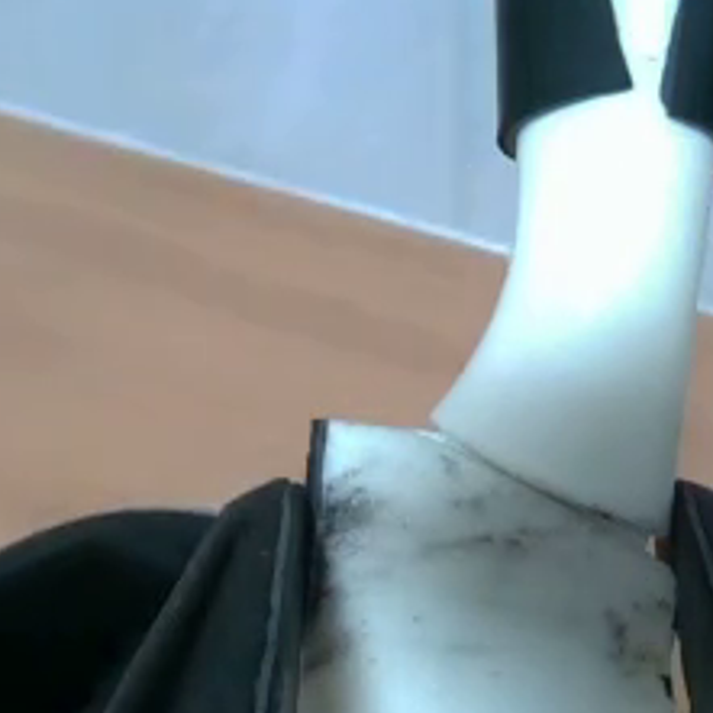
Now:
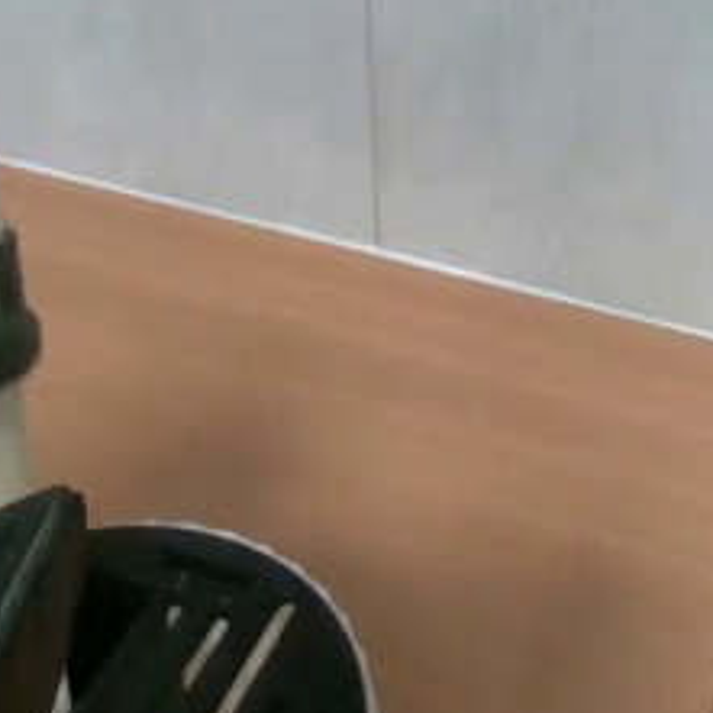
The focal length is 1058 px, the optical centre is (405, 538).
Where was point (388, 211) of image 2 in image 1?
[473, 196]
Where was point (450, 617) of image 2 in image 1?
hidden
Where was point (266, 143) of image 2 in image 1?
[350, 122]
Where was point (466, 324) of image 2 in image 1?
hidden
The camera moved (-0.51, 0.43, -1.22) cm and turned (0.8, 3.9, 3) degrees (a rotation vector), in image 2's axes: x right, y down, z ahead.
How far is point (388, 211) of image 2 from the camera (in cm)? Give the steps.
In image 1: (473, 196)
Lens distortion: small
With the camera's turn undone = (473, 196) rotated by (-0.8, -3.9, -3) degrees = (383, 212)
Disparity in x = 383 - 388 = -5 px, too small to triangulate
Depth: about 75.5 cm
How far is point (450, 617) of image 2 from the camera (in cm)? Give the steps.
In image 1: hidden, so can't triangulate
Depth: about 58.2 cm
